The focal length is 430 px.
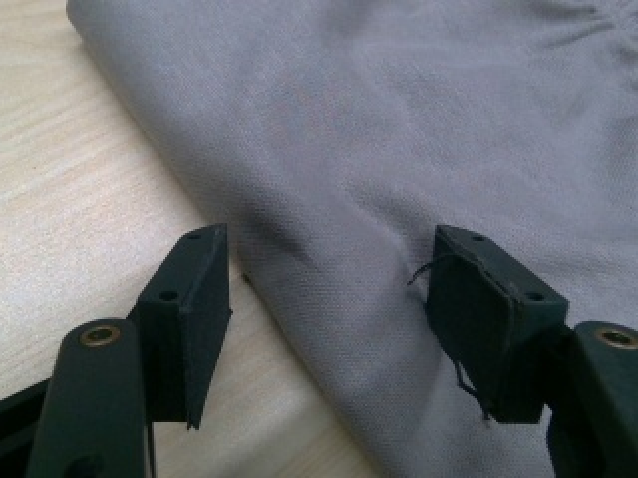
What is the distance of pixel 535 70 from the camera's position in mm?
144

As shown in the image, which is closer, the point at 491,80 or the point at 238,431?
the point at 238,431

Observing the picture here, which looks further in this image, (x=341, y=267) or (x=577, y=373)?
(x=341, y=267)

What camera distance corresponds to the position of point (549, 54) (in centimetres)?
15.0

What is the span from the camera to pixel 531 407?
74 mm

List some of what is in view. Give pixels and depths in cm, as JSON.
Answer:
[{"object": "cloth", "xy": [431, 170], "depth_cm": 11.2}]

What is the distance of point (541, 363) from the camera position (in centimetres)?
7.2

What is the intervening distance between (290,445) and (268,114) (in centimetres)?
7.7

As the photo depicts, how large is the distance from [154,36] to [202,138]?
0.031 m

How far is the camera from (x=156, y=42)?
0.334ft

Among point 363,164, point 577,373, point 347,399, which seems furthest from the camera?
point 363,164

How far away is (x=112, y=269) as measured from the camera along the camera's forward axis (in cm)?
10.6

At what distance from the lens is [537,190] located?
118mm

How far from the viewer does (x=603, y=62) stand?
15.4 cm

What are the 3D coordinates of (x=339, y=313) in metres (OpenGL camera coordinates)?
(0.004, -0.015, -0.089)

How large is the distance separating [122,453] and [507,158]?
114 millimetres

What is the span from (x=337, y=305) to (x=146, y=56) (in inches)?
2.90

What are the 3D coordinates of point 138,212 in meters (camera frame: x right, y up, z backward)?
(-0.049, 0.007, -0.114)
